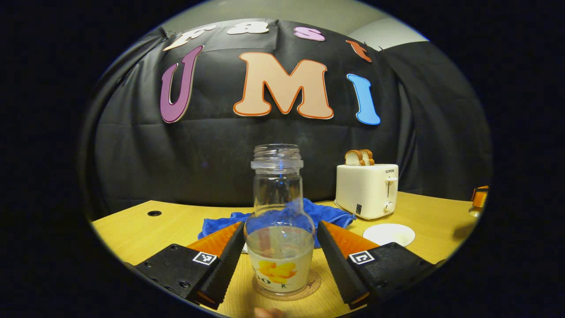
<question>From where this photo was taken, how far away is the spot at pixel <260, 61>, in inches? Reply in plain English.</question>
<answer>Looks like 15.1 inches.</answer>
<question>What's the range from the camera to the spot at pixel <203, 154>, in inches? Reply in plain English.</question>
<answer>It's about 16.0 inches away.</answer>
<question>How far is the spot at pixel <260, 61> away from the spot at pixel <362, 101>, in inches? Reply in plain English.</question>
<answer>The distance is about 18.0 inches.</answer>
